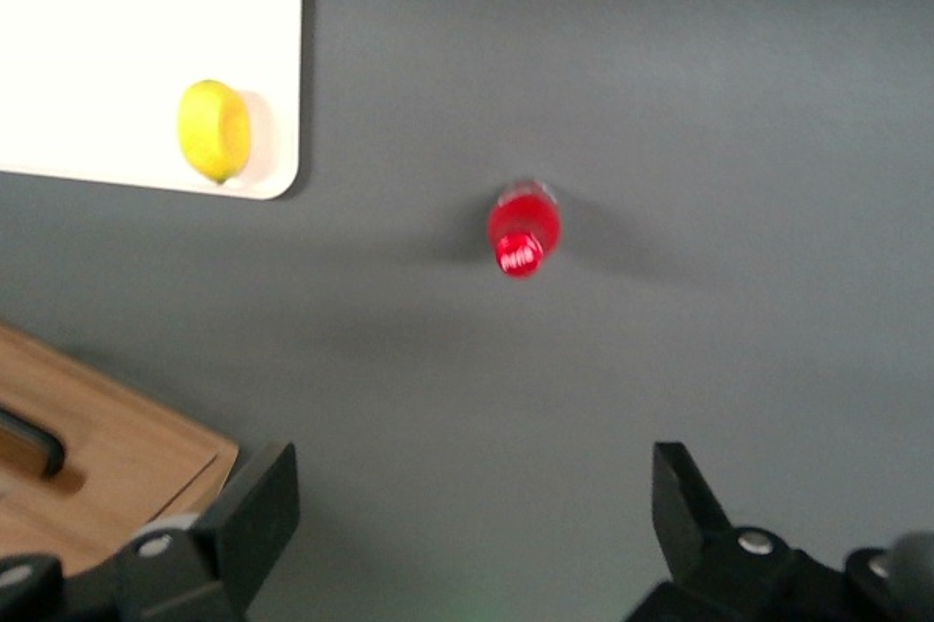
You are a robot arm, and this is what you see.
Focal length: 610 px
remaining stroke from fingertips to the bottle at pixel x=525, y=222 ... 23 centimeters.
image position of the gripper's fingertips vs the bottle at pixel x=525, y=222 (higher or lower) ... Lower.
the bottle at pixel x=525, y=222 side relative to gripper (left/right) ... Right.
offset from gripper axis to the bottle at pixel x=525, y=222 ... Right: 2 centimeters and up: 4 centimeters.
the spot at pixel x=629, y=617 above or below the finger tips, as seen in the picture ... Below.
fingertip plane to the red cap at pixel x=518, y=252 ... 20 centimeters.
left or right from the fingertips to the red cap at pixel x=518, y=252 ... Right.
